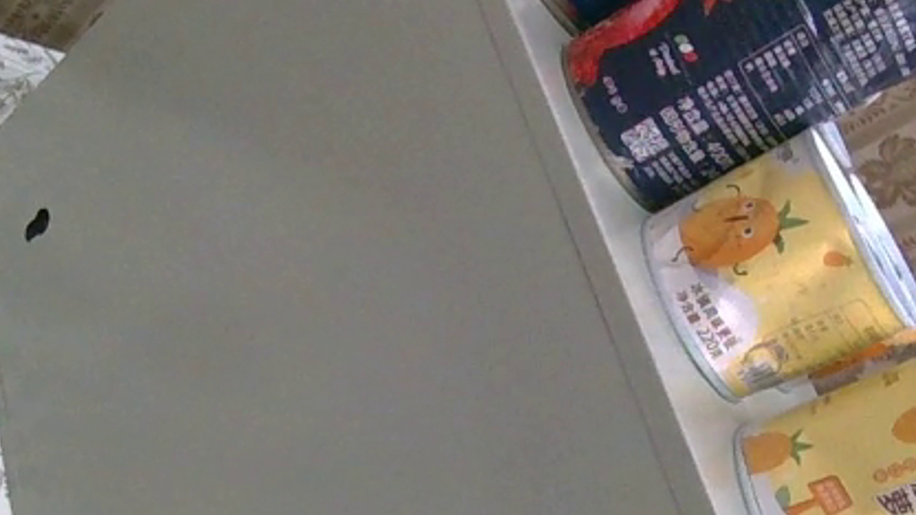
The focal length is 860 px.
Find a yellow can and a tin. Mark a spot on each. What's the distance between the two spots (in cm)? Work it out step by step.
Yellow can: at (780, 274), depth ~ 26.4 cm
Tin: at (811, 9), depth ~ 25.9 cm
Offset across the image ~ 8.0 cm
Depth offset = 26.4 - 25.9 = 0.5 cm
Straight-line distance = sqrt(offset across the image**2 + depth offset**2) = sqrt(8.0**2 + 0.5**2) = 8.0 cm
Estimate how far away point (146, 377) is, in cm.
38.6
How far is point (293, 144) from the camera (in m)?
0.341
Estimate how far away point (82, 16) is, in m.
0.614
